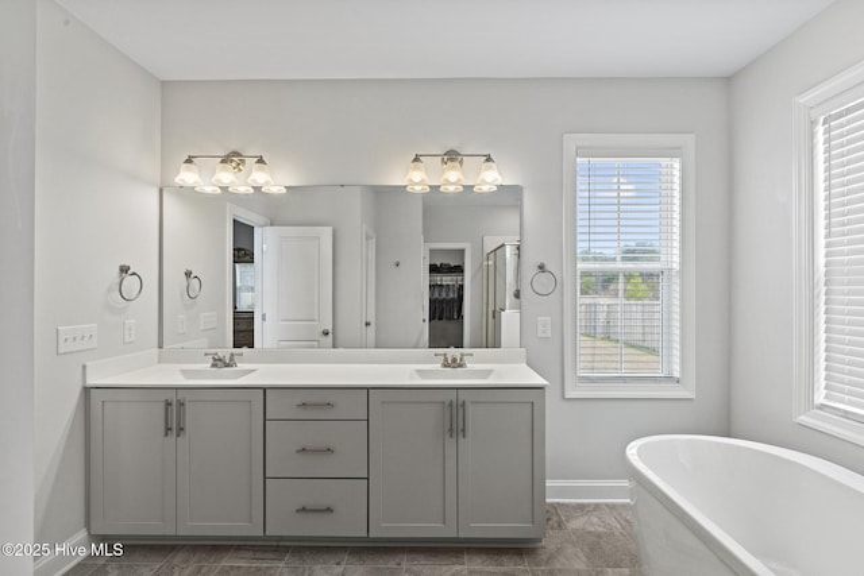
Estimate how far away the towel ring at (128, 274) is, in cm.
281.7
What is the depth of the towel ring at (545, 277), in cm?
317.0
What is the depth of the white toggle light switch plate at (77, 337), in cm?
244.5
